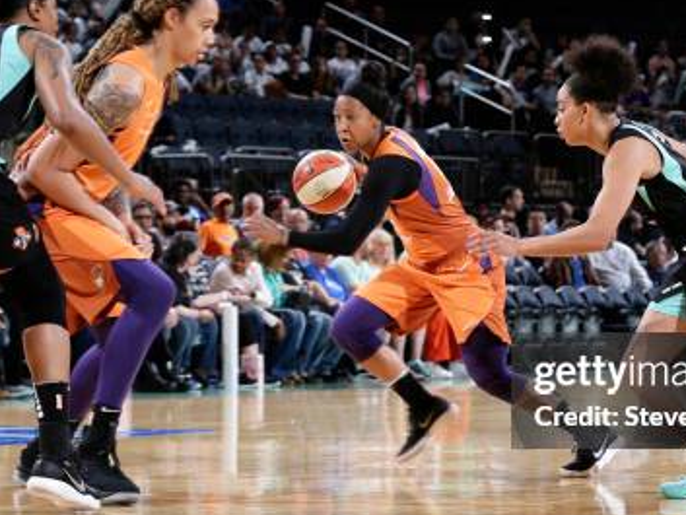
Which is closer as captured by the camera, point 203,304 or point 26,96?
point 26,96

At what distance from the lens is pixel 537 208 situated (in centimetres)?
2125

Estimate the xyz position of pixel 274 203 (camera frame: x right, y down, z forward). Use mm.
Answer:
(-550, -440, 16415)

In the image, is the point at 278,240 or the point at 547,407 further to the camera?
the point at 547,407

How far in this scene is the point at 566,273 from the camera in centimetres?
2032

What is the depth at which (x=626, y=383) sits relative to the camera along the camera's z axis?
8032 millimetres

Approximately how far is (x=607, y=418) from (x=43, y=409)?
2.76 meters

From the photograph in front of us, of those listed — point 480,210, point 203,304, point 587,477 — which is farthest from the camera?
point 480,210

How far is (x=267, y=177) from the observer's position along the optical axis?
19.3 m

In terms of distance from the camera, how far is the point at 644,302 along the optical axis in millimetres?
20261

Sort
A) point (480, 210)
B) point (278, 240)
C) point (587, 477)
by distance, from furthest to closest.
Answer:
1. point (480, 210)
2. point (587, 477)
3. point (278, 240)

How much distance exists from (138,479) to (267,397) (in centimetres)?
645

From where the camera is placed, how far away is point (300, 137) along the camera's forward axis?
21.2 m

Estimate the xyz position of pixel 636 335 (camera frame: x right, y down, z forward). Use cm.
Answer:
(112, 30, 770)

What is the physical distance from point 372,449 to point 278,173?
1015 centimetres

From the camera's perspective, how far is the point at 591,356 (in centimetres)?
1671

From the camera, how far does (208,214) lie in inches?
686

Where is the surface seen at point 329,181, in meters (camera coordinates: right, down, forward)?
(-0.05, -0.29, 7.83)

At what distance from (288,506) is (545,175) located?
1662 centimetres

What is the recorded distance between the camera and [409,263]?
8.17 meters

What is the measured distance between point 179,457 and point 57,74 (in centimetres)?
295

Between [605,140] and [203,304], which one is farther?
[203,304]

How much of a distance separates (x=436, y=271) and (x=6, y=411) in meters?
5.08
